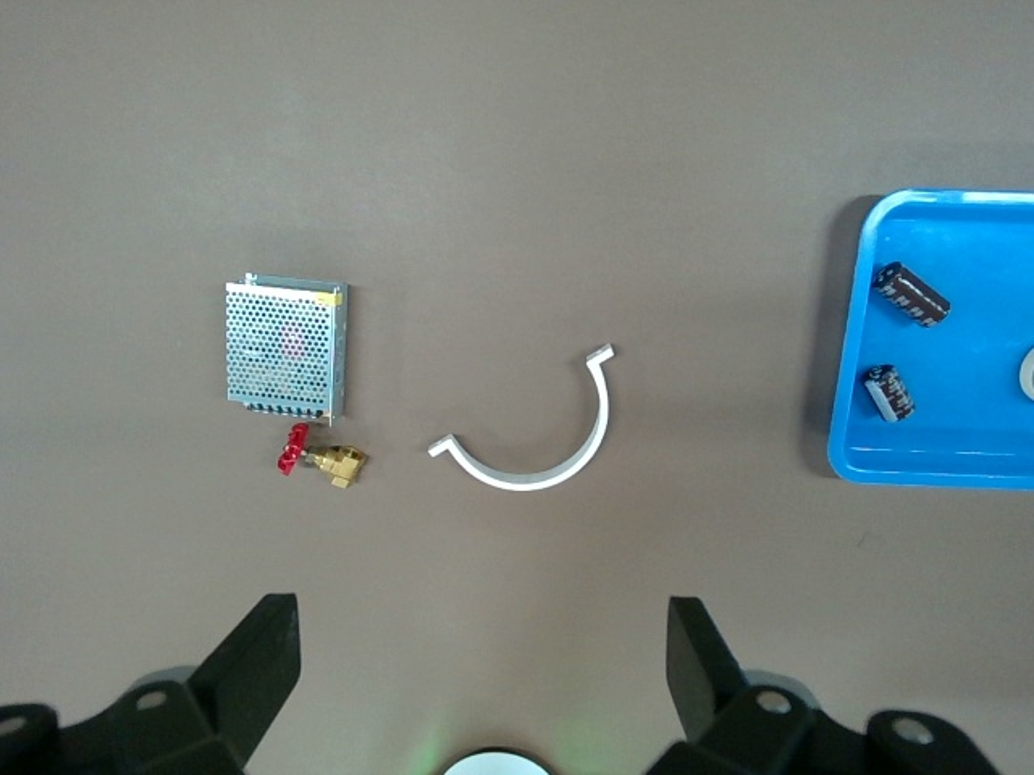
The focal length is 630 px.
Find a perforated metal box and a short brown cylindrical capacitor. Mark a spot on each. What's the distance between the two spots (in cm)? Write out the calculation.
Perforated metal box: at (285, 323), depth ≈ 56.0 cm
Short brown cylindrical capacitor: at (895, 283), depth ≈ 53.8 cm
Difference across the image ≈ 53.7 cm
Depth difference = 56.0 - 53.8 = 2.2 cm
Straight-line distance = √(difference across the image² + depth difference²) = √(53.7² + 2.2²) = 53.7 cm
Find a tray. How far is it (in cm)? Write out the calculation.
Pixel: (966, 241)
Opposite edges: (930, 484), (939, 191)
Size in pixels = √((939 - 930)² + (484 - 191)²) = 293 px
Real size ≈ 26.4 cm
Depth = focal length × real size / size in pixels = 630 × 26.4 / 293 = 56.8 cm
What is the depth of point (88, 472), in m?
0.642
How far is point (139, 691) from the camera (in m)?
0.105
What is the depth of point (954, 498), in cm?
61.6
